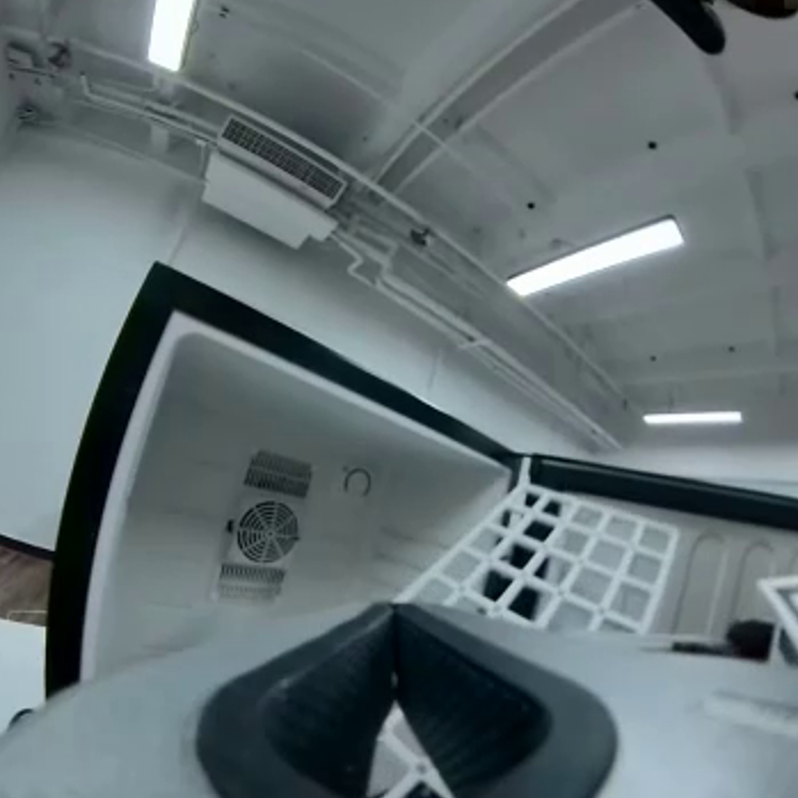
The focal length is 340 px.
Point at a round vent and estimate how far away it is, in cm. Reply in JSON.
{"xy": [266, 533], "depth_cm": 42.4}
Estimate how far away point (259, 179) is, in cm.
196.3
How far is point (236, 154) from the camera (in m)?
1.798
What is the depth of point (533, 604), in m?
0.333
